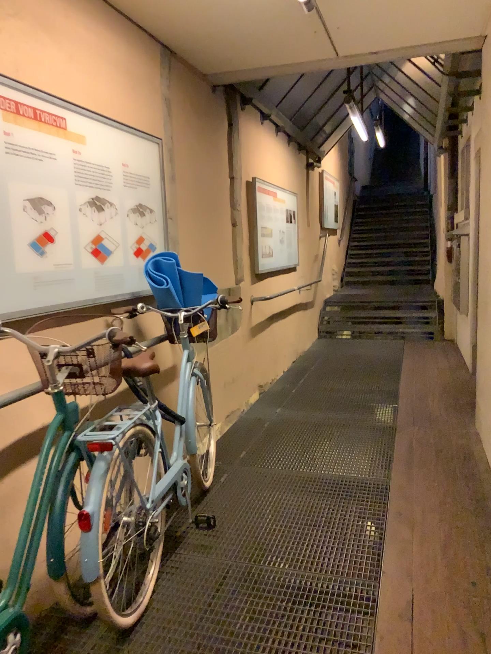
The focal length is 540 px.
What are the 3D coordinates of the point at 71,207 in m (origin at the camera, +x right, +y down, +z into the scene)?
(-0.75, -0.49, 2.37)

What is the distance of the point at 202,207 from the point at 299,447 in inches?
75.5

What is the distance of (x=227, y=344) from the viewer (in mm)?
4441

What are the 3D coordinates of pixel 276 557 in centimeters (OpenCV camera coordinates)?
(14, 103, 236)

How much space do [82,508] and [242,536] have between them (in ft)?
3.58

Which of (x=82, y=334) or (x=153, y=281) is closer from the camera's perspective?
(x=82, y=334)

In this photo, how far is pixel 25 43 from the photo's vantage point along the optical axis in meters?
2.18

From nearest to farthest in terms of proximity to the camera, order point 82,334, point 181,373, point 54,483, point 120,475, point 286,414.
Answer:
point 54,483 < point 120,475 < point 82,334 < point 181,373 < point 286,414

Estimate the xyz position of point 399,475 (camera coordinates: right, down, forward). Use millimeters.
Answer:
(880, 886, 3092)

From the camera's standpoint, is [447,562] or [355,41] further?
[355,41]

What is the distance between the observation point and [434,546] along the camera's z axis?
2.37 m

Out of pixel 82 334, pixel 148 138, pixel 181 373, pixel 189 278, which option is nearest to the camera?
pixel 82 334

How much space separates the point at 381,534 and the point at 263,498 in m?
0.66

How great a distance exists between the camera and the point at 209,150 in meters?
4.34

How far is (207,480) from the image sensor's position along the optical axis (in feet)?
9.86

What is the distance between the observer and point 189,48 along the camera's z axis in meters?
3.35

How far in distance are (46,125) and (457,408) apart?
3.42 meters

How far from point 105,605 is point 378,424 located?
2.55 m

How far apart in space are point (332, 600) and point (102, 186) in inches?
81.1

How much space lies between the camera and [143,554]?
82.0 inches

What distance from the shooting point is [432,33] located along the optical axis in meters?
3.23

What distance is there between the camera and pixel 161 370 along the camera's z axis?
263 centimetres

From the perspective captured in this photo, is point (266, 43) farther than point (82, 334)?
Yes
